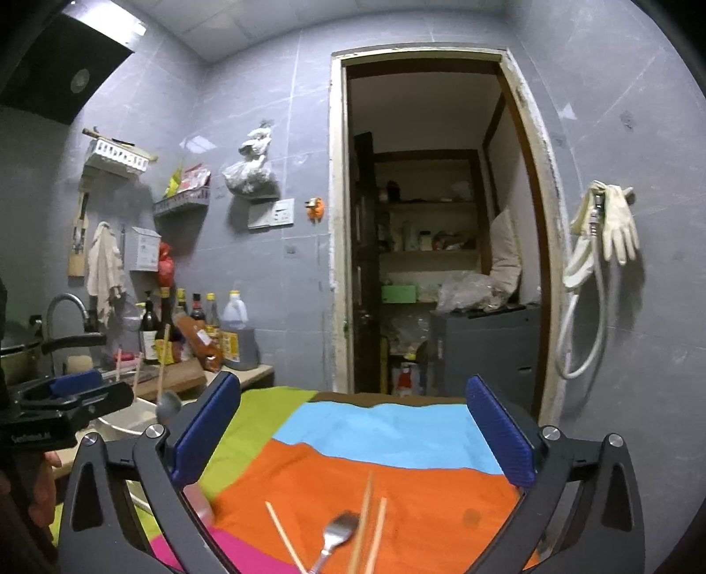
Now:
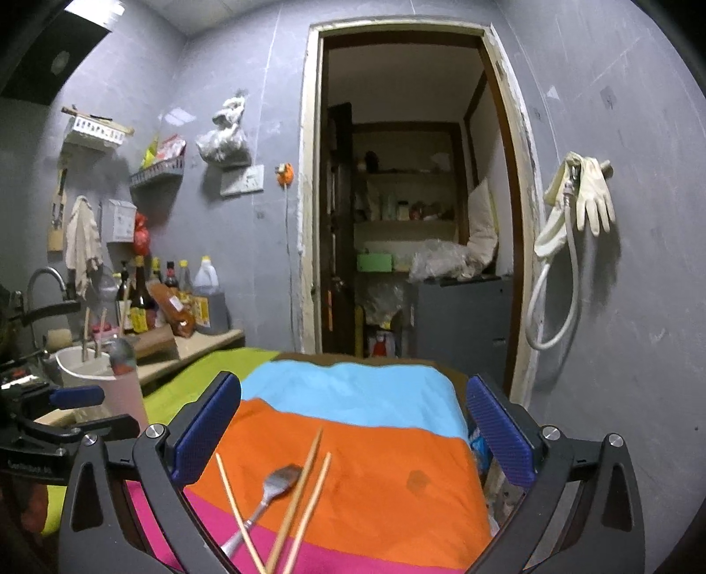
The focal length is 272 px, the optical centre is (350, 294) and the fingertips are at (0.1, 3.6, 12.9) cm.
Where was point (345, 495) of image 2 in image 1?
[405, 538]
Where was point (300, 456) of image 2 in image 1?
[355, 502]
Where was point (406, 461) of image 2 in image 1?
[459, 501]
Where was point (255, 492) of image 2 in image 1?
[315, 541]
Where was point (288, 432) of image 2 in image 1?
[339, 478]
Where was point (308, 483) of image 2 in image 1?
[367, 529]
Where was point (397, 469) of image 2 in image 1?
[451, 509]
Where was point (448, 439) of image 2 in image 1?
[494, 476]
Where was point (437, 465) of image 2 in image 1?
[488, 502]
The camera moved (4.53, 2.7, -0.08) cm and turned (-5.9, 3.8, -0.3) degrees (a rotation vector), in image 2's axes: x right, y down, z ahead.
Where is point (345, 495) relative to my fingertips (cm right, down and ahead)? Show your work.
Same point in image 1: (405, 538)
Lens distortion: too large to triangulate
Depth by eye ≈ 21.2 cm
Right of the camera ≈ -0.4 cm
Down from the camera ≈ 19.5 cm
Offset = (right, down, depth) - fingertips = (-0.4, 19.5, 21.2) - (0.1, 3.6, 12.9) = (-0.5, 15.9, 8.3) cm
Would closing now pinch that exact spot? no
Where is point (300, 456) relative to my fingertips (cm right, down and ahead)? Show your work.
Same point in image 1: (355, 502)
Lens distortion: too large to triangulate
Depth by eye ≈ 27.4 cm
Right of the camera ≈ -5.8 cm
Down from the camera ≈ 18.9 cm
Offset = (right, down, depth) - fingertips = (-5.8, 18.9, 27.4) - (0.1, 3.6, 12.9) = (-5.9, 15.3, 14.5) cm
Would closing now pinch that exact spot? no
